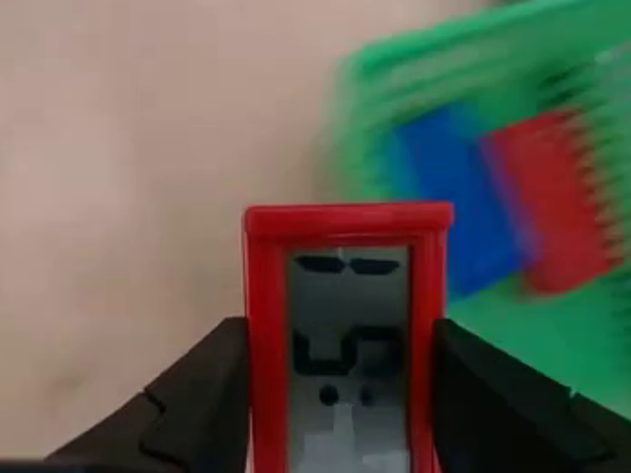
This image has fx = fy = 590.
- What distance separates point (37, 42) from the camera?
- 18.1 cm.
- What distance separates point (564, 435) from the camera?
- 6.5 cm.
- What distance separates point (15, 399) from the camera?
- 17.2 cm.
